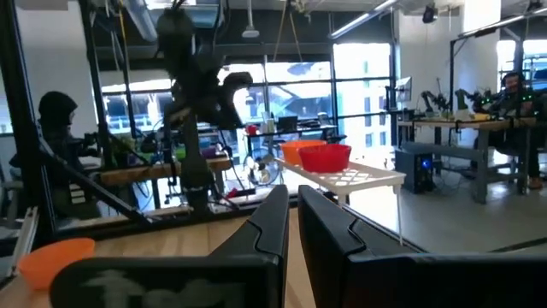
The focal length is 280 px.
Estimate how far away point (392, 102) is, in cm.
446.8
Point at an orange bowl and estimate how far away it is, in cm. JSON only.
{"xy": [43, 263], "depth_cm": 53.0}
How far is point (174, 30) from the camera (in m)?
0.459
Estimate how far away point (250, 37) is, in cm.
414.8
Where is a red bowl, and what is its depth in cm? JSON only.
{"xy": [326, 158], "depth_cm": 57.0}
